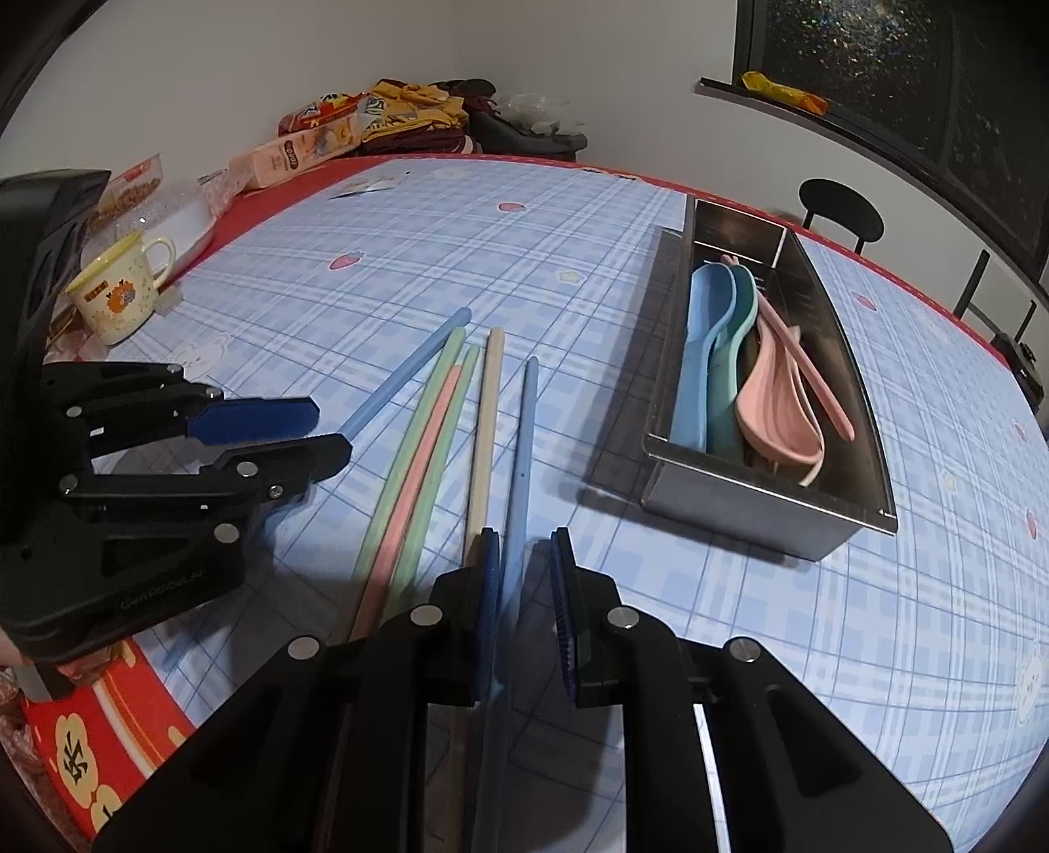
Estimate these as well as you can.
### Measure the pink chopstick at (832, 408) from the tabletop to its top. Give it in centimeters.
4.6

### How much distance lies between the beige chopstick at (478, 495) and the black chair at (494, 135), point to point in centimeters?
100.2

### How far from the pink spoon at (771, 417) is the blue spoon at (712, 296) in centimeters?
9.9

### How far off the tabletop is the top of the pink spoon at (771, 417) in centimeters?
3.5

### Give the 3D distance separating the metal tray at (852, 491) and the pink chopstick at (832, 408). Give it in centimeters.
3.3

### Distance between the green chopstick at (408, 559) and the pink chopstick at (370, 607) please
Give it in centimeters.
2.2

